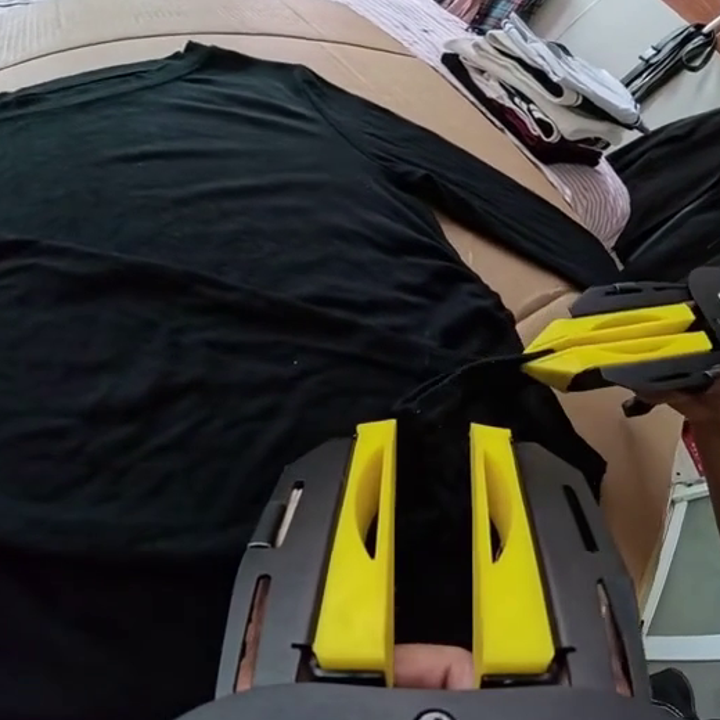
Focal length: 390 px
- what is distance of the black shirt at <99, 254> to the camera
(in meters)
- 0.224 meters
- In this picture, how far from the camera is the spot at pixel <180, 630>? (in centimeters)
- 15.0 centimeters
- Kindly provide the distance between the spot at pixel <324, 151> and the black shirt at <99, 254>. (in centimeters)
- 23.6 centimeters
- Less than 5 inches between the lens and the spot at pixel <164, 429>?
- No
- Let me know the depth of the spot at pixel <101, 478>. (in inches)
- 6.7 inches
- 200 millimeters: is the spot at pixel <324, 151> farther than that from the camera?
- Yes
